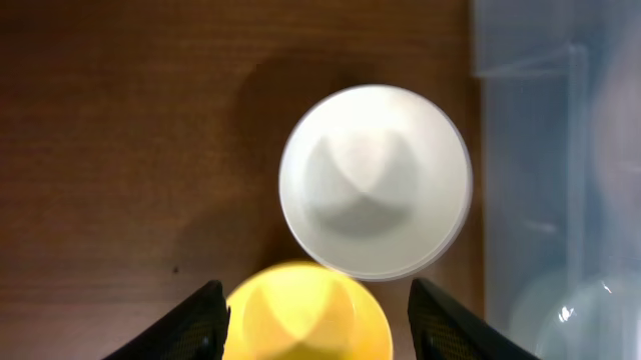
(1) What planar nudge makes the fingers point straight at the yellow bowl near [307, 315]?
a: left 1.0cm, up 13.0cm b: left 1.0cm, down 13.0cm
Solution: b
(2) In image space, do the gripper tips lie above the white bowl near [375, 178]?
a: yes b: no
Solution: b
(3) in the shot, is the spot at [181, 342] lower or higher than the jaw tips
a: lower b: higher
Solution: a
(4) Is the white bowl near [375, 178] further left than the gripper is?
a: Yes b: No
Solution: b
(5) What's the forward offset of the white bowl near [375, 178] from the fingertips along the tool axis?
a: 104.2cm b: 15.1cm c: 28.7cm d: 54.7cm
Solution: b
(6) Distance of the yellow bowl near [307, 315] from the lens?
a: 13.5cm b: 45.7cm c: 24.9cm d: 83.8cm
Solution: c
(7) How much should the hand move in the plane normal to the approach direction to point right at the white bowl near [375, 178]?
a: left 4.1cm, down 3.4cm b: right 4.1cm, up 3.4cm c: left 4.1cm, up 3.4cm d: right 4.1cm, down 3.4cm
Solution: d
